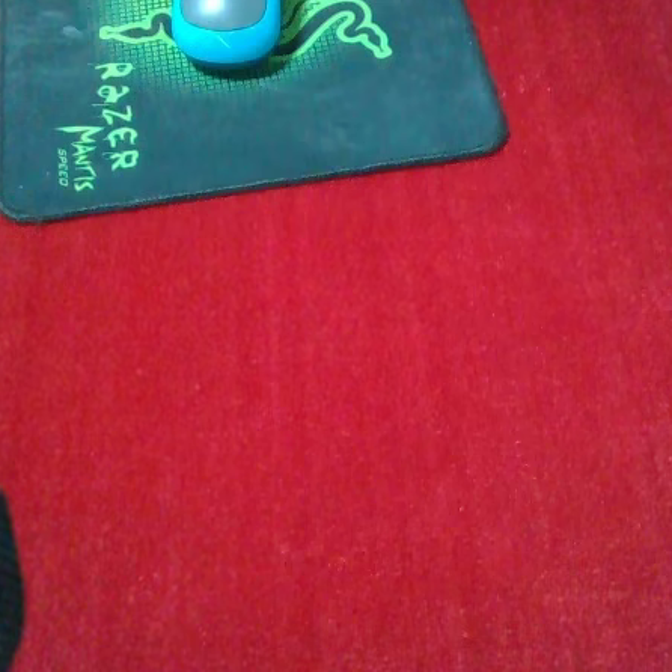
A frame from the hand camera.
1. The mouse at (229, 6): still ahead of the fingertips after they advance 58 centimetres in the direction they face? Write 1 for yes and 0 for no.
0
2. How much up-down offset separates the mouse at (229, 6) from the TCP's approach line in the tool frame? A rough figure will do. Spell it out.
Up four centimetres.
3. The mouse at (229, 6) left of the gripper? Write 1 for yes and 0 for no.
1
